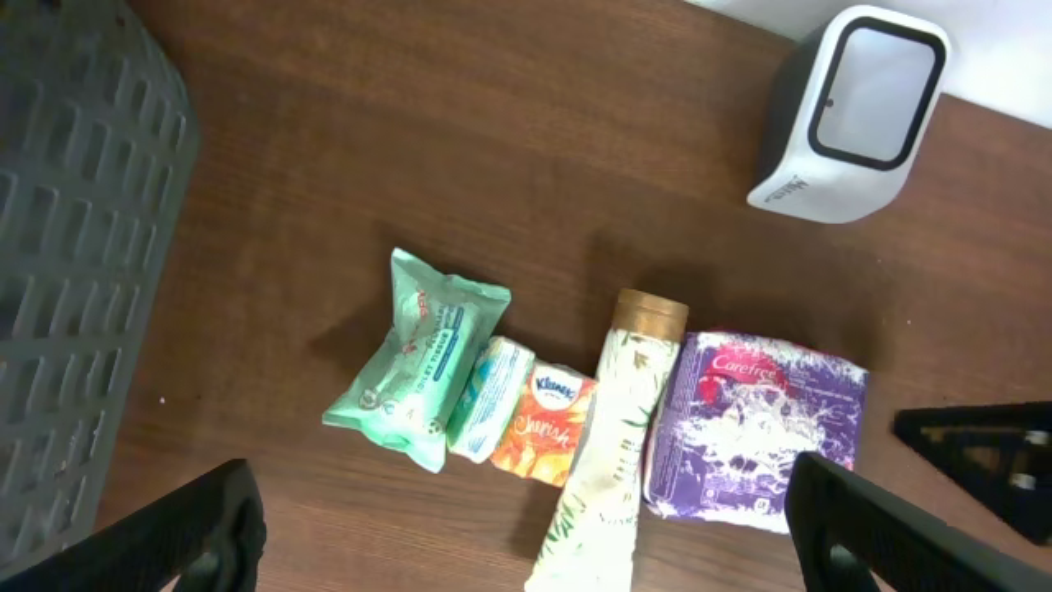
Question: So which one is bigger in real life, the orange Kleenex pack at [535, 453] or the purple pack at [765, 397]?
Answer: The purple pack.

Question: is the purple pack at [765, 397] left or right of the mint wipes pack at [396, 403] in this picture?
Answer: Right.

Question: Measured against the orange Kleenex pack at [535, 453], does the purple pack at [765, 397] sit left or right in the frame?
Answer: Right.

